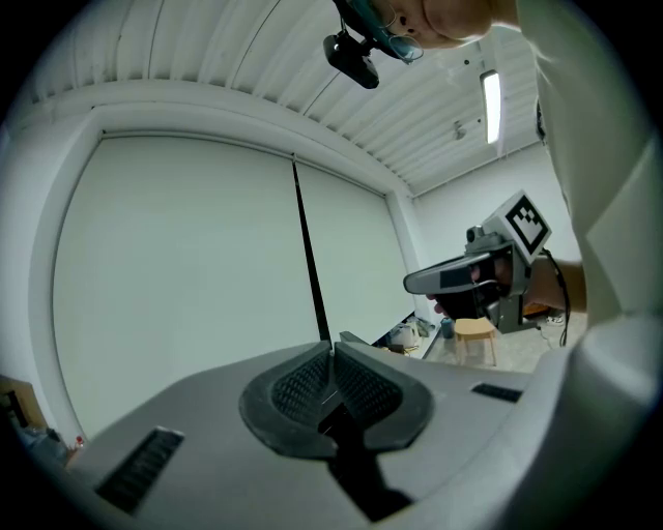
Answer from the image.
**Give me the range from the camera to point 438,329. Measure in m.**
2.383

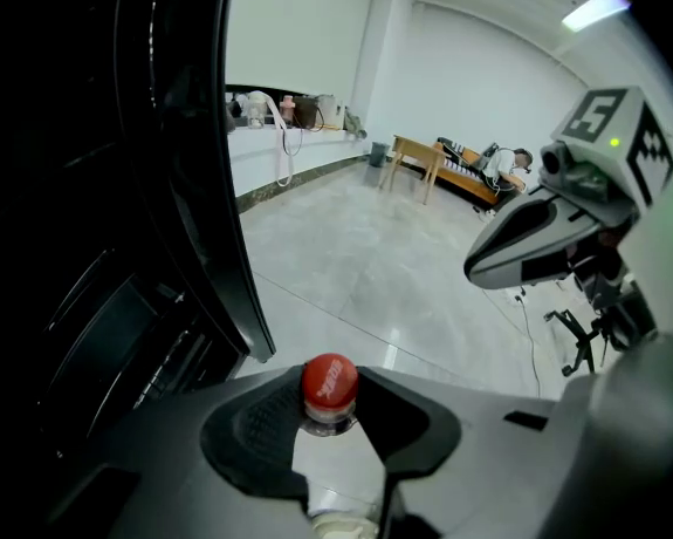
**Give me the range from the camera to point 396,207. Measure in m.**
1.266

